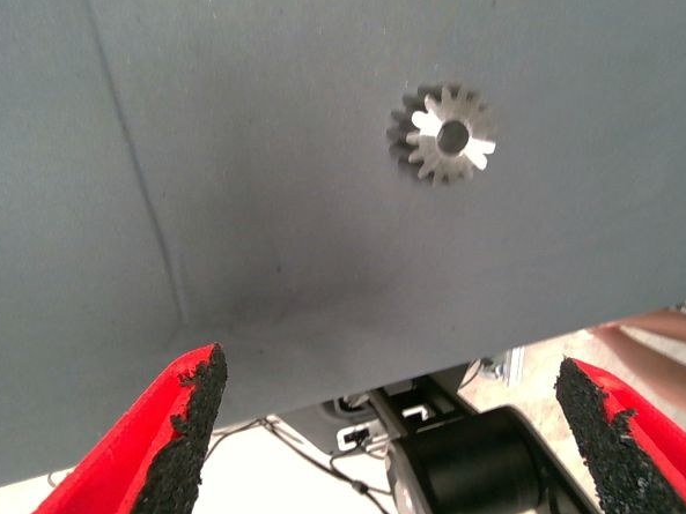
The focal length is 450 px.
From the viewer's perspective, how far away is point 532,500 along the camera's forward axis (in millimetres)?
510

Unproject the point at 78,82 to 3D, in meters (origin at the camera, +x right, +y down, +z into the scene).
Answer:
(-0.099, -0.065, 0.169)

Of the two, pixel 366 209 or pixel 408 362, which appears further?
pixel 408 362

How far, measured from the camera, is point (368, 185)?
0.211 meters

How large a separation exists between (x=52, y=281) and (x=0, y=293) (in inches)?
0.81

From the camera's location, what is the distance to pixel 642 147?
24.4cm

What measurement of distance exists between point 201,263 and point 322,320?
6.6cm

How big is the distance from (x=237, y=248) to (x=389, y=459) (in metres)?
0.445

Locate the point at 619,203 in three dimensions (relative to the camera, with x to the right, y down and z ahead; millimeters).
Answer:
(159, -31, 254)

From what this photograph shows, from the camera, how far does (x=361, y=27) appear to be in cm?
18.6

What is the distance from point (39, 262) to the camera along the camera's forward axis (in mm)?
187

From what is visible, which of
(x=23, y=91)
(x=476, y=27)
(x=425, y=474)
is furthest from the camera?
(x=425, y=474)

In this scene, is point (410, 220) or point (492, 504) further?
point (492, 504)

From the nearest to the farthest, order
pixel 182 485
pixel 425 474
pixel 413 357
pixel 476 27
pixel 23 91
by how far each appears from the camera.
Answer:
pixel 182 485, pixel 23 91, pixel 476 27, pixel 413 357, pixel 425 474

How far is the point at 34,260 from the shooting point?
0.186 meters

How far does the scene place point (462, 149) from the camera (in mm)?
192

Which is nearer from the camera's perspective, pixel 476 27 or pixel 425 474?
pixel 476 27

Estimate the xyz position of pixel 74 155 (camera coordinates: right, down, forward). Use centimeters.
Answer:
(-10.5, -4.0, 17.7)

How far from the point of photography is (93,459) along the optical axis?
0.204 ft

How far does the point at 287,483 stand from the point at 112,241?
4.638ft

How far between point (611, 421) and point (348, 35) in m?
0.169

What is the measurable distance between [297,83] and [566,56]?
5.16 inches

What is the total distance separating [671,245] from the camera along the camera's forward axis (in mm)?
277
